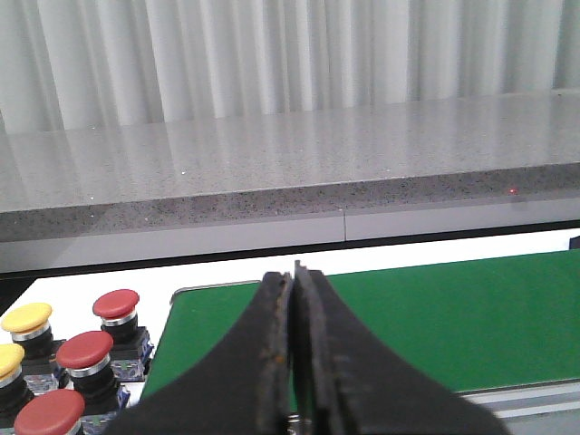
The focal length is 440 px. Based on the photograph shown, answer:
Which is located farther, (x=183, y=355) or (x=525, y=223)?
(x=525, y=223)

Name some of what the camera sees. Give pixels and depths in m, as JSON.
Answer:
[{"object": "lowest red button", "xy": [50, 416], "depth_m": 0.263}]

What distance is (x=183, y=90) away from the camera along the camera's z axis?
1084 millimetres

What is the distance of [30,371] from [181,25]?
2.777 ft

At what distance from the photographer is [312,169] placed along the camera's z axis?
24.85 inches

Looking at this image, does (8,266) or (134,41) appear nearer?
(8,266)

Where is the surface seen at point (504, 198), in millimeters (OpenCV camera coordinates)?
(279, 2, 585)

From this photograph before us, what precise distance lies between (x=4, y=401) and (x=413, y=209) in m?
0.475

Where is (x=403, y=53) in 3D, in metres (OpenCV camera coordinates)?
(0.265, -0.339, 1.050)

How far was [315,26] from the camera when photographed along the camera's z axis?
1.041 m

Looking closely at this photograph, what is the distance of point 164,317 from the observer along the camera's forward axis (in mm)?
483

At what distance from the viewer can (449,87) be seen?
3.552ft

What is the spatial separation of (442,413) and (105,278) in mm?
591

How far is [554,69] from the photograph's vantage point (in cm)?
106.6

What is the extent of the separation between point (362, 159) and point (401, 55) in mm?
510

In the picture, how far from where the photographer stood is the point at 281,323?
0.282 ft

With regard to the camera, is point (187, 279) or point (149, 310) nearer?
point (149, 310)

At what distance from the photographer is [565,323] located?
31.0 cm
